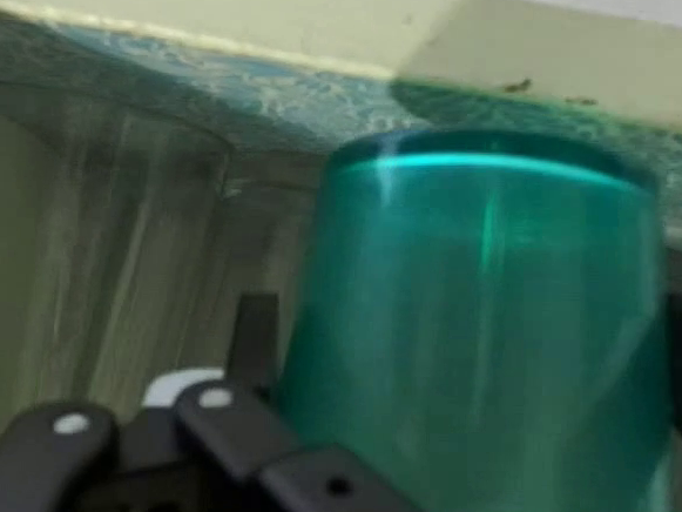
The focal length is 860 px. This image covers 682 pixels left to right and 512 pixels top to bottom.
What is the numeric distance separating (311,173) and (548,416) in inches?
6.05

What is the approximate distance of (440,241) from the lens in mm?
144

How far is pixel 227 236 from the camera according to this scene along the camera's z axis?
0.293 metres

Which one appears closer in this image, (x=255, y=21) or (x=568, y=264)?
(x=568, y=264)

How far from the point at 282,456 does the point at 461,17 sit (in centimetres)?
10.9

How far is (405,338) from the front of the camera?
0.142m

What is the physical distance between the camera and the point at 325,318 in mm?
152

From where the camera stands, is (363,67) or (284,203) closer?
(363,67)

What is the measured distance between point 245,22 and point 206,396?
87mm

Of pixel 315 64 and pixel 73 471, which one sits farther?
pixel 315 64

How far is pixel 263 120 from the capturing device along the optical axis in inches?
9.19

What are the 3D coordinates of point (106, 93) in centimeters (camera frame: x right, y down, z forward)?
(-6.5, -4.5, 23.3)

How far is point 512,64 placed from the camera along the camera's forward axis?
0.177 meters

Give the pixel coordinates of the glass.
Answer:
(486,331)

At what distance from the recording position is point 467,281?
0.142m

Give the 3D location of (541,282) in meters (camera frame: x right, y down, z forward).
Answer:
(0.032, 0.004, 0.142)

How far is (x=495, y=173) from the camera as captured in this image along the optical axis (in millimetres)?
145

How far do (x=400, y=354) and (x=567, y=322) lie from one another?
0.027 m
